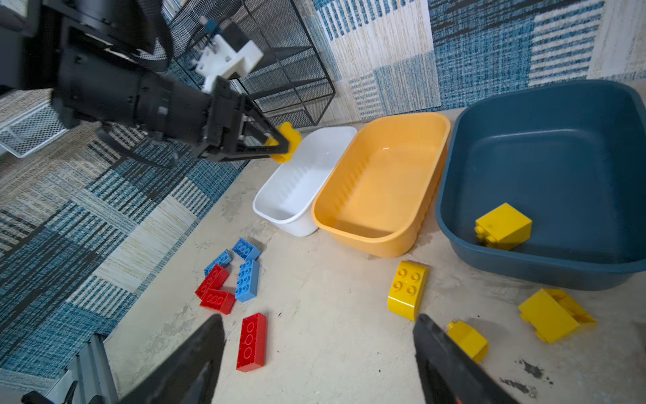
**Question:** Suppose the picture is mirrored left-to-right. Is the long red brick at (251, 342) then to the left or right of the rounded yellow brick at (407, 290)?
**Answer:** right

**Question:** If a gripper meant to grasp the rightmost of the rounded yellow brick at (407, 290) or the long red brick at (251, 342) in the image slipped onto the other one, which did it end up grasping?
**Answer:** the long red brick

